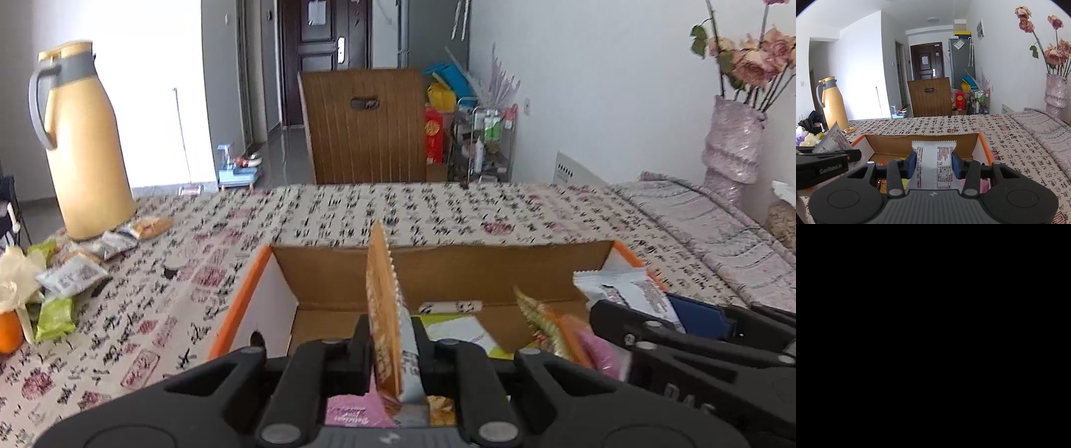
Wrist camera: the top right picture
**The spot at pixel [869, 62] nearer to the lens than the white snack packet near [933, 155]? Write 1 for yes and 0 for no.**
0

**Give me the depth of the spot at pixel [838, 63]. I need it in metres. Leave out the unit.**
2.323

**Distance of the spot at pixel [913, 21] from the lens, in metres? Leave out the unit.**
2.910

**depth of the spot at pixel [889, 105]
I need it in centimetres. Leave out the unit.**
273.6

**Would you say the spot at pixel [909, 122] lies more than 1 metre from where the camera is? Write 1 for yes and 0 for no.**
0

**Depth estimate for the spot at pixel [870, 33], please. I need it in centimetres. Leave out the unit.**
205.0

